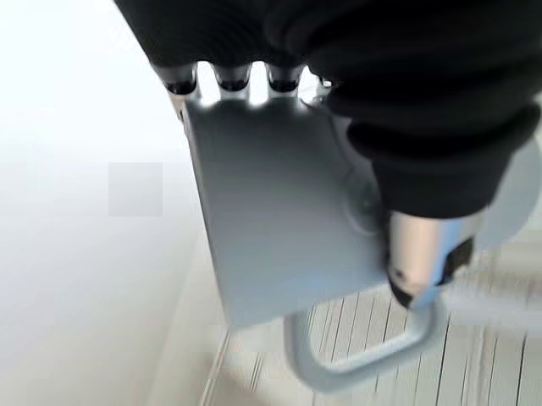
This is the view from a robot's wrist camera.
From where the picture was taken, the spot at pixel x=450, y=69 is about 0.04 metres away.
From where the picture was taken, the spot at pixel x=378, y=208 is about 0.09 metres away.
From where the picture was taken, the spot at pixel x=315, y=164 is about 0.08 metres away.
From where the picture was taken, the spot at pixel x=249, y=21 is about 0.07 metres away.
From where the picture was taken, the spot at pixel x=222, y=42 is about 0.08 metres away.
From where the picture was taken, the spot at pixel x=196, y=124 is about 0.08 metres away.
